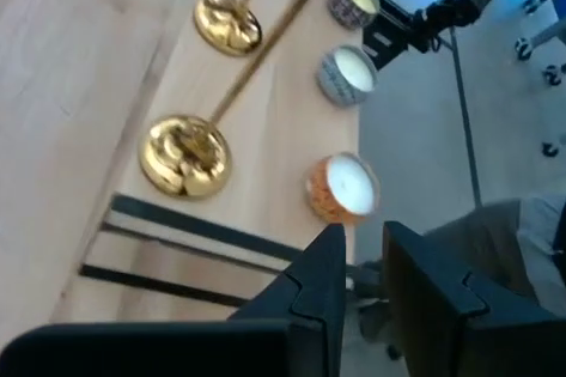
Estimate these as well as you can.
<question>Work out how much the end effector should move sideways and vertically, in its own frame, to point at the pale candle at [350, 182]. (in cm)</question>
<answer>Right by 1.1 cm and down by 7.0 cm.</answer>
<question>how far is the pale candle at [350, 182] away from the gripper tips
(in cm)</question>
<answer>Roughly 22.4 cm.</answer>
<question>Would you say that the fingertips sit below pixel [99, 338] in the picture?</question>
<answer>No.</answer>
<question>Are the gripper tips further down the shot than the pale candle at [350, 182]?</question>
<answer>Yes.</answer>
